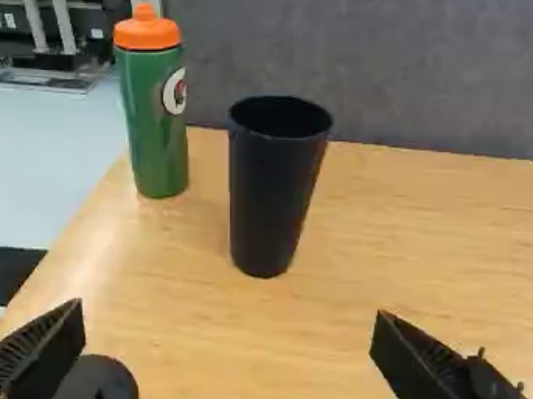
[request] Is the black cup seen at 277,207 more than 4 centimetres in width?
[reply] yep
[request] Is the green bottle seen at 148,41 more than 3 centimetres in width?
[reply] yep
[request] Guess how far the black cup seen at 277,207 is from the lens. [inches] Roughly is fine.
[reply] I'd estimate 13 inches.
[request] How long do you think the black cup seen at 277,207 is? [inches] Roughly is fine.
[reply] About 7 inches, I think.
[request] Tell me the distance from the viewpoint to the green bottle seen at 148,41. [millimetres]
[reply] It's roughly 376 millimetres from the lens.
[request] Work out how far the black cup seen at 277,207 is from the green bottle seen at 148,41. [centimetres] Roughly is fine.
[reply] Around 22 centimetres, point to point.
